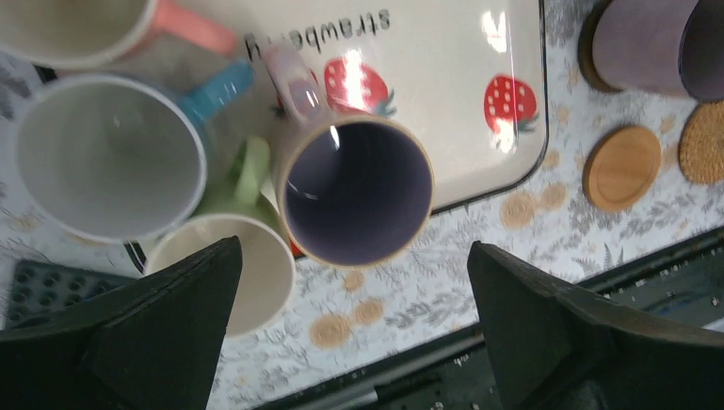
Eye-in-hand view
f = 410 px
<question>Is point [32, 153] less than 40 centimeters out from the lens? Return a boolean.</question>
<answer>true</answer>
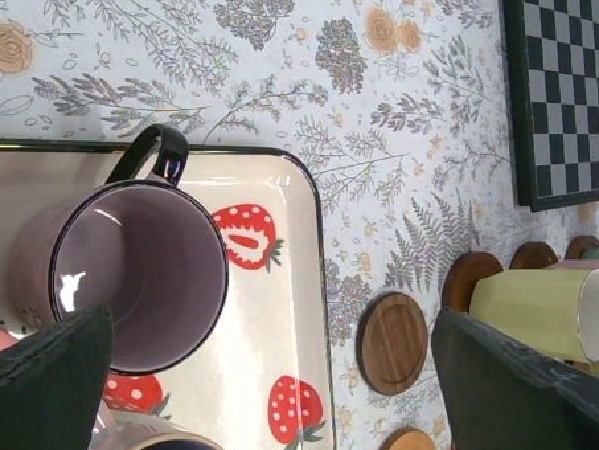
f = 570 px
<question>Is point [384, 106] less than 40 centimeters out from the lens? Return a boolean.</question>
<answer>false</answer>
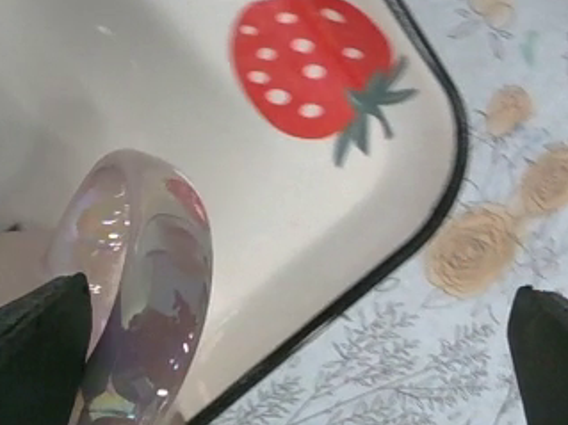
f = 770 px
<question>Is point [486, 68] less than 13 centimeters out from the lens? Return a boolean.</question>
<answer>false</answer>
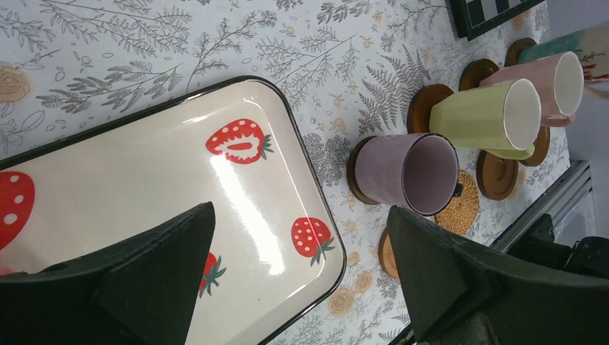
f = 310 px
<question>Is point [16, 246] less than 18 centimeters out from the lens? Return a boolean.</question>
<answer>false</answer>
